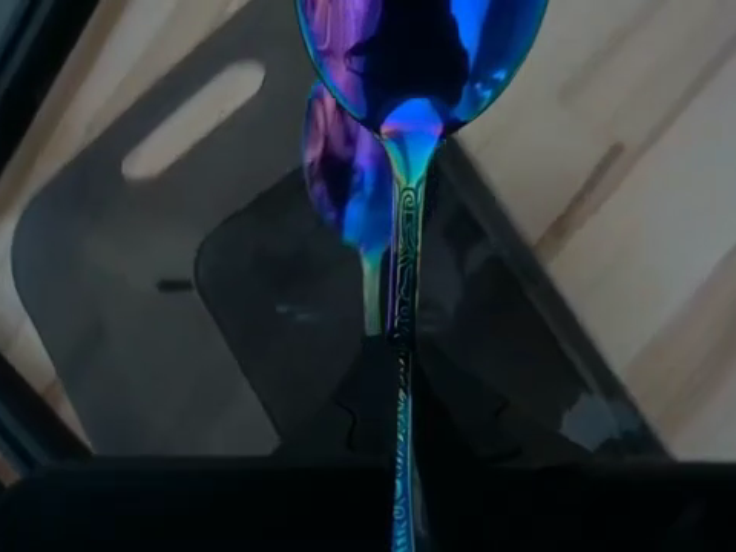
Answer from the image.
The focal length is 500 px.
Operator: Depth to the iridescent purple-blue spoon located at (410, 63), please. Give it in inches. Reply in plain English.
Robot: The z-distance from the camera to the iridescent purple-blue spoon located at (410, 63) is 3.4 inches.
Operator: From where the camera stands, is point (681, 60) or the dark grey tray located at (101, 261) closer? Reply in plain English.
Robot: The nearer to the camera, of point (681, 60) and the dark grey tray located at (101, 261), is point (681, 60).
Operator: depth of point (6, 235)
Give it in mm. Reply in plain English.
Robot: Point (6, 235) is at a depth of 261 millimetres.
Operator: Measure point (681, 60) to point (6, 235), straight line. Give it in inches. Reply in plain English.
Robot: Measured point to point, point (681, 60) and point (6, 235) are 12.7 inches apart.
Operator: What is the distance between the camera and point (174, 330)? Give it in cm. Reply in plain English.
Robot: The distance from the camera to point (174, 330) is 23.1 centimetres.
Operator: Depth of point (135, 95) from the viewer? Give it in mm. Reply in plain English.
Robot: The camera sees point (135, 95) at a depth of 241 millimetres.
